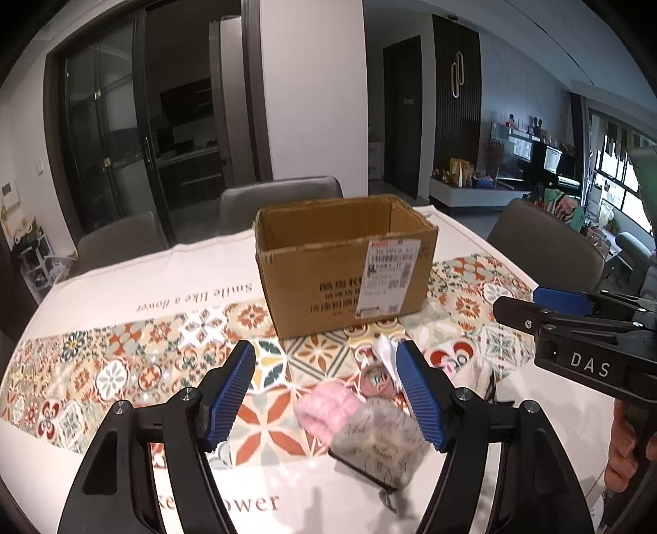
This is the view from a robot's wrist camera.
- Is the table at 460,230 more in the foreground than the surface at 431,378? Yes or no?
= No.
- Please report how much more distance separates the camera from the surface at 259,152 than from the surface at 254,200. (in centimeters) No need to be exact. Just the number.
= 57
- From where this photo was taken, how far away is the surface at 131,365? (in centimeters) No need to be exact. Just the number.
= 32
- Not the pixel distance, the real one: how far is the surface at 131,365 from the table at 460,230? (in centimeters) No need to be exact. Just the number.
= 83
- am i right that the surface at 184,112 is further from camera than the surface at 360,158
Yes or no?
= Yes.
